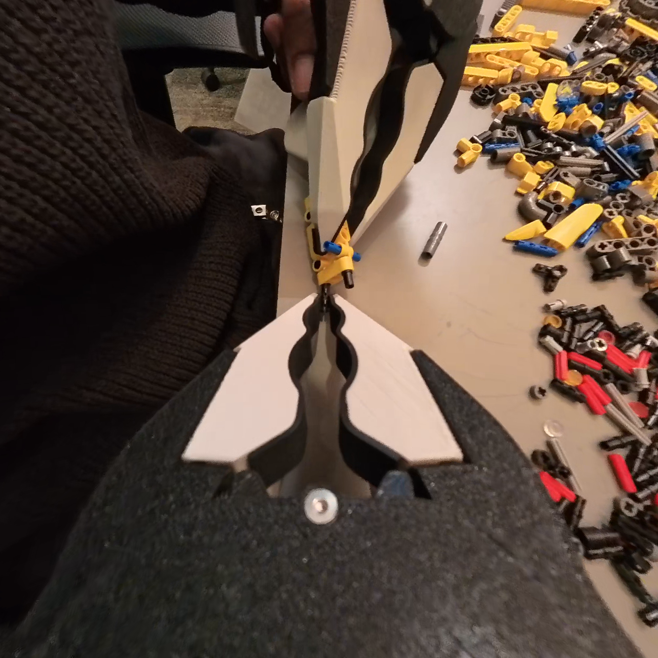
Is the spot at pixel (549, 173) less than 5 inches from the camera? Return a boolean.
False
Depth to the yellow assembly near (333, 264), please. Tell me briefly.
Close to 5.7 inches.
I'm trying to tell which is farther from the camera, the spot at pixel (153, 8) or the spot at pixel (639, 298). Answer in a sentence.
The spot at pixel (153, 8) is the farther one.
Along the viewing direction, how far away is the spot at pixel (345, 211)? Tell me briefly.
Maybe 5.4 inches.
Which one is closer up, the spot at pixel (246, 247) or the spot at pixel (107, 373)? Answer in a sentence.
It looks like the spot at pixel (107, 373) is nearer.
